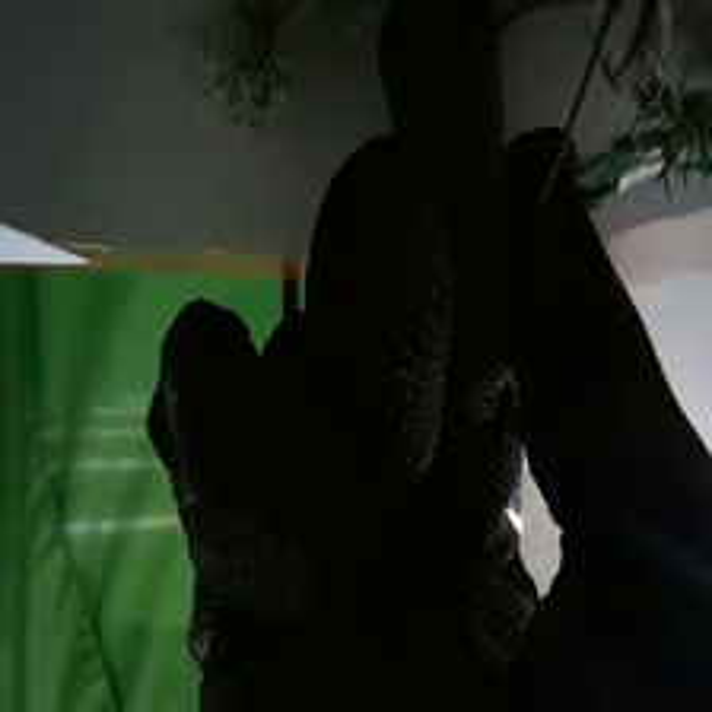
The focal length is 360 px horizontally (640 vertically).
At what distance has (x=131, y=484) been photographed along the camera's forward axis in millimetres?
1217

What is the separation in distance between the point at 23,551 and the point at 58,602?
0.137 metres

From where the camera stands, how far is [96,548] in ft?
3.912

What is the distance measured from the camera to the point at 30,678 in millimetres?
1146

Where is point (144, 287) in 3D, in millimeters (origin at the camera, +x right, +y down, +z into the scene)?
(-729, -126, 1210)

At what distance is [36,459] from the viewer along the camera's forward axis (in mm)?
1143

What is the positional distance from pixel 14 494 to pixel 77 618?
0.966 ft

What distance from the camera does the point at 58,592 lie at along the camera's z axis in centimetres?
116.4

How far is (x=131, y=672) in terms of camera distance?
122.8 cm

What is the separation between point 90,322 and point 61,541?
1.354 ft

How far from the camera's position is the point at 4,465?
44.12 inches

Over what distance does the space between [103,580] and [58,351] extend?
1.483 ft

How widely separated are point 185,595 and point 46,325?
680mm

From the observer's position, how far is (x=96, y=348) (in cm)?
118.6

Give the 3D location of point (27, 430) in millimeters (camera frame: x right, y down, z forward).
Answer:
(-1063, 139, 1139)

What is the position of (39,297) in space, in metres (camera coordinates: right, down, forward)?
(-1.038, -0.103, 1.156)

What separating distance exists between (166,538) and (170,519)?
0.039m

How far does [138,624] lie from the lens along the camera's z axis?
1232 mm
